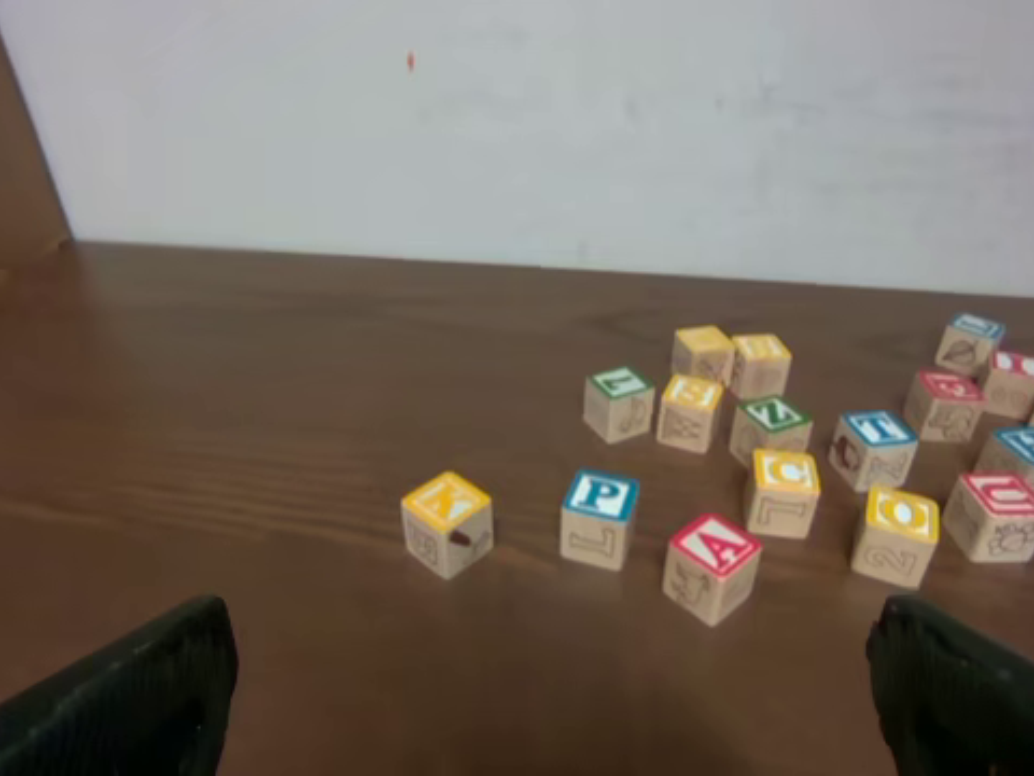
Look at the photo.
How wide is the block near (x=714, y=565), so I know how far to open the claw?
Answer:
41 millimeters
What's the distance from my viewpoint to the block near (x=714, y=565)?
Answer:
287 millimeters
